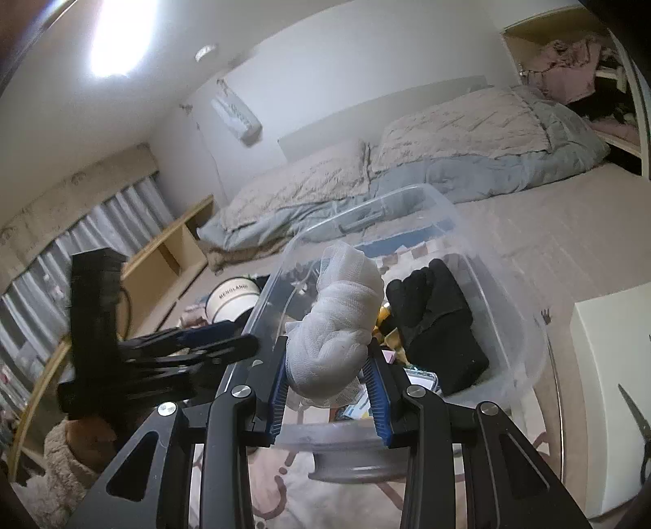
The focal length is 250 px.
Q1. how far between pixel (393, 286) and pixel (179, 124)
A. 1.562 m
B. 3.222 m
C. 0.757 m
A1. A. 1.562 m

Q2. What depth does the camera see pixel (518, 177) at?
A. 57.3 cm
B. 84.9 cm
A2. A. 57.3 cm

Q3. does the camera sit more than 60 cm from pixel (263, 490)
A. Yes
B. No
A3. B. No

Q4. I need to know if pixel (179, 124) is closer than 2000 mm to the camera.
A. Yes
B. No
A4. A. Yes

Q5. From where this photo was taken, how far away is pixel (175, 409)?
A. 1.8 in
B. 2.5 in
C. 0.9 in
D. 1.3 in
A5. B. 2.5 in

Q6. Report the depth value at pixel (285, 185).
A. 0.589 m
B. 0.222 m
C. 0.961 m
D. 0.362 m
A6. C. 0.961 m

